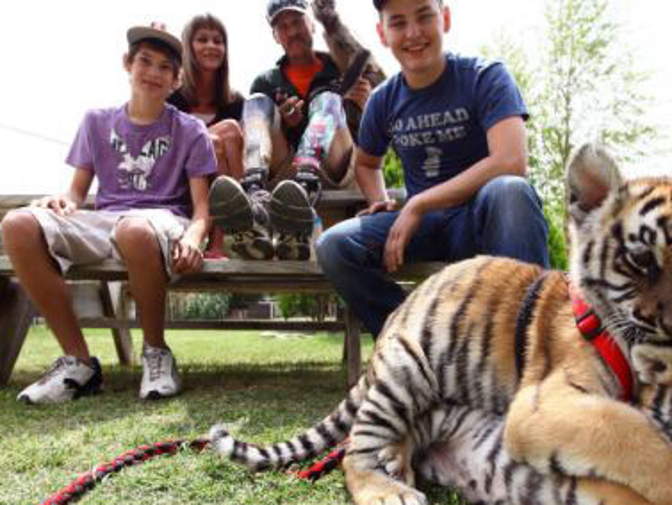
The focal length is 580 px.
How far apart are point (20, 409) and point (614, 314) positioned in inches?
135

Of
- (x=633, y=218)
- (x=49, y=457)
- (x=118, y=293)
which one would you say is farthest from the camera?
(x=118, y=293)

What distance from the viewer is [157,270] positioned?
3.85m

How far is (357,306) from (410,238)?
0.56 meters

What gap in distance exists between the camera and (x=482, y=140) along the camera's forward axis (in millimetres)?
3497

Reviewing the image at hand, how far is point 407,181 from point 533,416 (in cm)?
243

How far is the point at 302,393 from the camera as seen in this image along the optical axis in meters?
4.08

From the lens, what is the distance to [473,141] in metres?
3.50

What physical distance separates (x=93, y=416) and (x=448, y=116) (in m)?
2.68

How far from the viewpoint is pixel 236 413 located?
339 cm

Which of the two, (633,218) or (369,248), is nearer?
(633,218)

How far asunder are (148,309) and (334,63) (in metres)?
2.54

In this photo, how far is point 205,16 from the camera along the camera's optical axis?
192 inches

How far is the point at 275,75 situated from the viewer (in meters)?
5.03

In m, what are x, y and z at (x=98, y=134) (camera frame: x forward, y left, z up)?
(4.60, 1.77, 0.89)

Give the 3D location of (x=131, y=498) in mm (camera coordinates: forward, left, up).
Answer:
(2030, 690, -837)

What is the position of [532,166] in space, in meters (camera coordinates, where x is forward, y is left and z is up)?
(20.62, -7.21, 3.15)

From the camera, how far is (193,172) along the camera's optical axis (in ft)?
14.3

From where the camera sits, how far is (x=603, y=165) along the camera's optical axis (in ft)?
5.99

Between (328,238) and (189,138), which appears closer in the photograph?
(328,238)

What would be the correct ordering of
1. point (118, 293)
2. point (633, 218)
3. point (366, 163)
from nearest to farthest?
point (633, 218), point (366, 163), point (118, 293)

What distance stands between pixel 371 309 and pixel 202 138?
1.92 metres
